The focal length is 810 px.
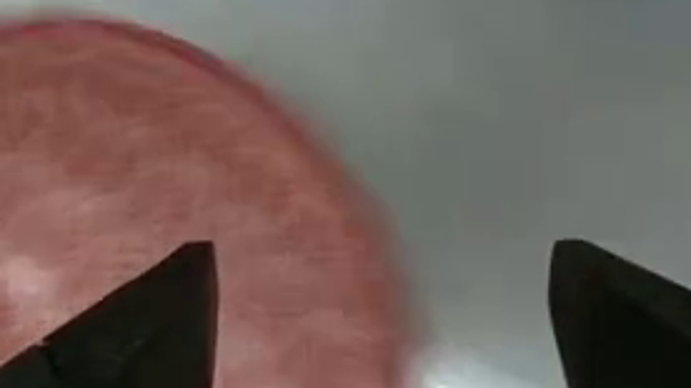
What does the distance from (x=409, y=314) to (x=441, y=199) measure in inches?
1.00

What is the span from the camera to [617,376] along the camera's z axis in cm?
8.9

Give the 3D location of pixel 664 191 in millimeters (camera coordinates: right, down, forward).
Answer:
(63, -1, 165)

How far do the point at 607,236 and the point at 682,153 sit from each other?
2.2cm

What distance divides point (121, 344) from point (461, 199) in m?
0.11

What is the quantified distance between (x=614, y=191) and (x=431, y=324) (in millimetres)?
46

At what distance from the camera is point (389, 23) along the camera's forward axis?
17.1 cm

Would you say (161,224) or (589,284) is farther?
(161,224)

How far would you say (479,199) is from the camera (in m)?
0.17

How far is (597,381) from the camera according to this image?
3.70 inches

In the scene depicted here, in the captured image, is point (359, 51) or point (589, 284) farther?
point (359, 51)

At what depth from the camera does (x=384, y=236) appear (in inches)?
6.87

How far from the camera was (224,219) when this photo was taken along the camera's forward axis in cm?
17.5

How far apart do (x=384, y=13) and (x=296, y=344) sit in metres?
0.07

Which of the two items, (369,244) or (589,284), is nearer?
(589,284)

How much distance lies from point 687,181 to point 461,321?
0.05 metres

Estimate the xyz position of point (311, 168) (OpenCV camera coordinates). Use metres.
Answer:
(-0.007, -0.006, 0.174)

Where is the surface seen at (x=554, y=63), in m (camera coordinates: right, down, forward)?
(0.043, -0.027, 0.166)

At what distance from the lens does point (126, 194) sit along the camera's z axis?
0.575ft

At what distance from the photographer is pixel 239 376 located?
0.569ft

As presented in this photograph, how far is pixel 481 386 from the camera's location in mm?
173
